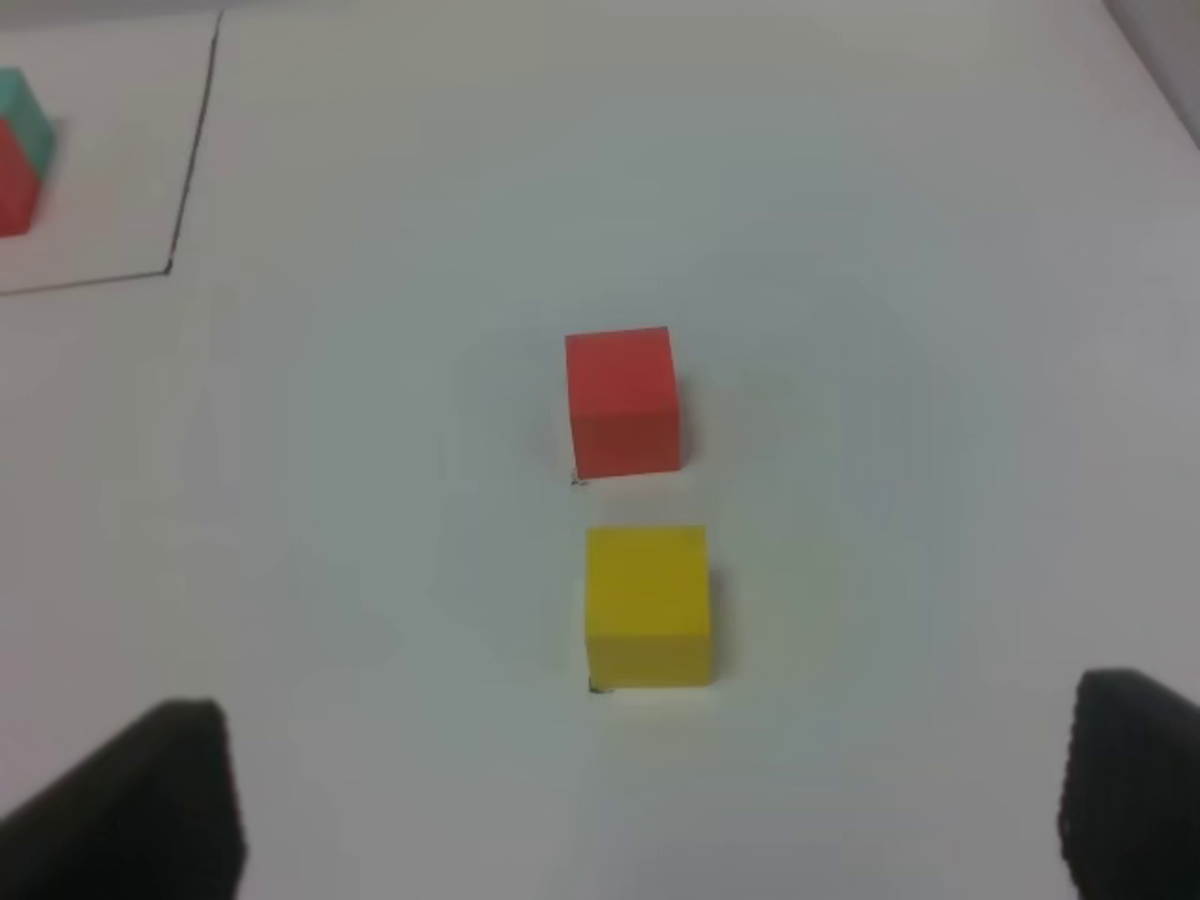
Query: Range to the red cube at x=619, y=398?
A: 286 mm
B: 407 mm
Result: B
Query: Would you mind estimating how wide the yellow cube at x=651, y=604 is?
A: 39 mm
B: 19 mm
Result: A
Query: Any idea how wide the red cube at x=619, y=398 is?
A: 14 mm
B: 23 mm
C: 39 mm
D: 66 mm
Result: C
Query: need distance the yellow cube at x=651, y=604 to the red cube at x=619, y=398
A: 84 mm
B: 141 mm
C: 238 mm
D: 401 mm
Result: A
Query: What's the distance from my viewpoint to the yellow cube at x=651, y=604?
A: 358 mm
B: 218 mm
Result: A
